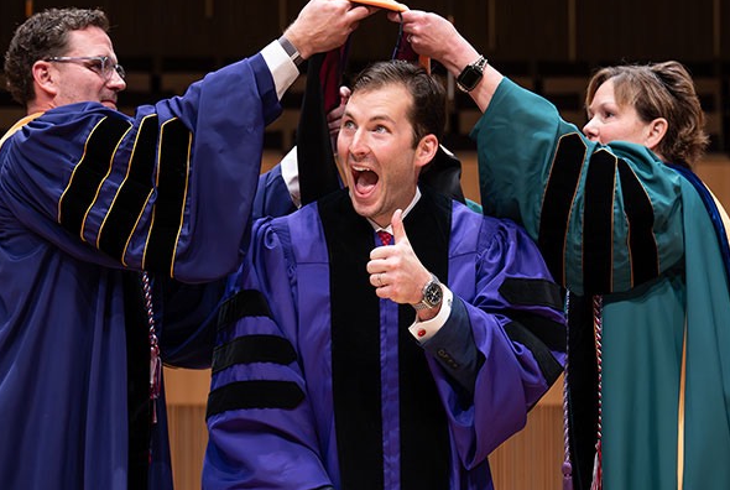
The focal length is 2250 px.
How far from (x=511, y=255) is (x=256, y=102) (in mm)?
667

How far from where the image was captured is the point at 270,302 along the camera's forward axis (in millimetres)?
4944

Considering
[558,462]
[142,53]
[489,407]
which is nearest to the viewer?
[489,407]

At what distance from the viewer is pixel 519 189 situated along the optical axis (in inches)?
206

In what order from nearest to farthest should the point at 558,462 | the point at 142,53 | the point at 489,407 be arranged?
the point at 489,407 < the point at 558,462 < the point at 142,53

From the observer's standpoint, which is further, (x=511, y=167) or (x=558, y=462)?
(x=558, y=462)

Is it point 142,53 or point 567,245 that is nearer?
point 567,245

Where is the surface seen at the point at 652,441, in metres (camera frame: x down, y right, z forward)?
(0.46, 0.68, 5.34)

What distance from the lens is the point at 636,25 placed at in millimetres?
20707

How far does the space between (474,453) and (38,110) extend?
5.64 feet

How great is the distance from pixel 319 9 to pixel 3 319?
107 centimetres

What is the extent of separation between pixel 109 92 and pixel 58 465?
114 centimetres

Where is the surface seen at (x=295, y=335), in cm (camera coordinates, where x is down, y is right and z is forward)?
(20, -15, 493)

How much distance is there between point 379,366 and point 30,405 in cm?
88

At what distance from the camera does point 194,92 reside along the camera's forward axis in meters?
5.11

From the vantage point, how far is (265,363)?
4783 mm

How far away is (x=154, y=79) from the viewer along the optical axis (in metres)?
18.9

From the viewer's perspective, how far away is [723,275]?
545 centimetres

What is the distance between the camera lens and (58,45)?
228 inches

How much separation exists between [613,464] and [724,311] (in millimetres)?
463

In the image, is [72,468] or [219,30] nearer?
[72,468]

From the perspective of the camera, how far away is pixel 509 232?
16.9 ft

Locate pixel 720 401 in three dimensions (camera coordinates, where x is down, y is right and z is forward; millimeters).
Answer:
(368, 836, 5295)
